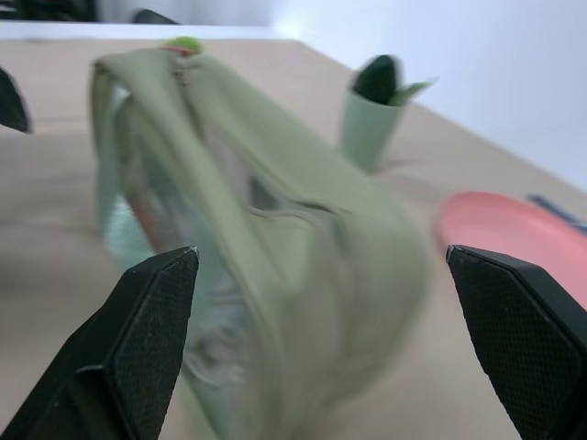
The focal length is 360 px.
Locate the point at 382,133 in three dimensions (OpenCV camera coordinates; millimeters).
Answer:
(113, -104, 431)

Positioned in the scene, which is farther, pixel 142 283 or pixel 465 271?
pixel 465 271

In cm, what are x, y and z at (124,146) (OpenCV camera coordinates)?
(-9.9, -4.5, 21.7)

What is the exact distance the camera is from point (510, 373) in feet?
0.243

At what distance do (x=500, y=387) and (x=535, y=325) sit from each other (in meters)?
0.021

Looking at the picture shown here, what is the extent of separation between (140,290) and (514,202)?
47.1 centimetres

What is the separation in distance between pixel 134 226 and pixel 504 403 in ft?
0.706

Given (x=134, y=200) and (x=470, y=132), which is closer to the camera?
(x=134, y=200)

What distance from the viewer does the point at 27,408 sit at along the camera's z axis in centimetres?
5.3

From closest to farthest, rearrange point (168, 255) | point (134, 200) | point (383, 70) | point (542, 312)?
point (542, 312) → point (168, 255) → point (134, 200) → point (383, 70)

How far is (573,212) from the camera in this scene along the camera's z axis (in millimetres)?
478

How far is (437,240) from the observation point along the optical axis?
36.2 centimetres

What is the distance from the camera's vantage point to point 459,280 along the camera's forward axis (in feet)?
0.323

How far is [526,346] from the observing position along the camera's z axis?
0.226 ft

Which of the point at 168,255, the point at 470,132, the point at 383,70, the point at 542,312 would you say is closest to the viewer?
the point at 542,312

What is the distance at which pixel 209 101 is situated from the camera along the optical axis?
0.195 meters

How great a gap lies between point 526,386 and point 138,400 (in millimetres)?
73

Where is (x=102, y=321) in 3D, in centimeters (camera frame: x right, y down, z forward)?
(-3.4, 1.8, 6.5)

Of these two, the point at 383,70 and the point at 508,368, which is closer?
the point at 508,368

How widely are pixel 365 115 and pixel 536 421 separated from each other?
1.228 ft

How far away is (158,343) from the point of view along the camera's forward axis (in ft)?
0.240

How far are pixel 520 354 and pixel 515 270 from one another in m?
0.017

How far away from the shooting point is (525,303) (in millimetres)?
69
